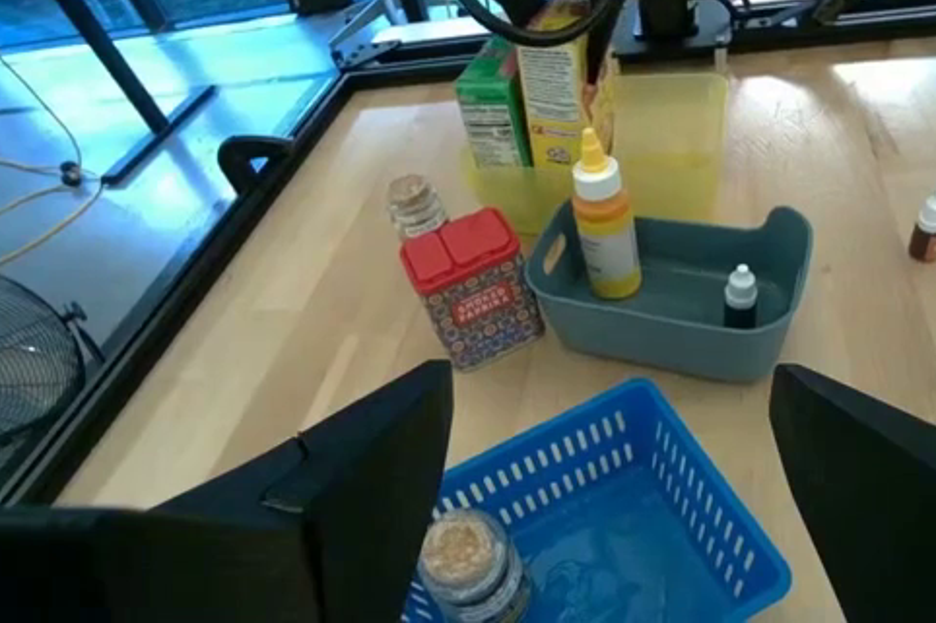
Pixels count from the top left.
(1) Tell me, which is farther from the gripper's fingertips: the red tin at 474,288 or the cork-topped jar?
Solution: the red tin
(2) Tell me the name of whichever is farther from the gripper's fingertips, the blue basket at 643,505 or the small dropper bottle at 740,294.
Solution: the small dropper bottle
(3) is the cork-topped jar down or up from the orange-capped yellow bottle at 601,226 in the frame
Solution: down
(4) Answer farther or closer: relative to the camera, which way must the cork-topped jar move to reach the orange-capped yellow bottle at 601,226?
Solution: farther
